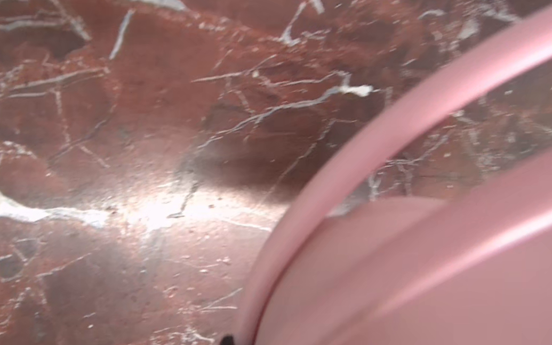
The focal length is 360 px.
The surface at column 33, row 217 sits 16.3 centimeters from the camera.
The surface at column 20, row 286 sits 17.3 centimeters from the camera.
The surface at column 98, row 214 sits 17.6 centimeters from the camera.
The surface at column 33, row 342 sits 18.8 centimeters from the camera.
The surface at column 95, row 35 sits 14.5 centimeters from the camera.
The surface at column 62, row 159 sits 15.8 centimeters from the camera.
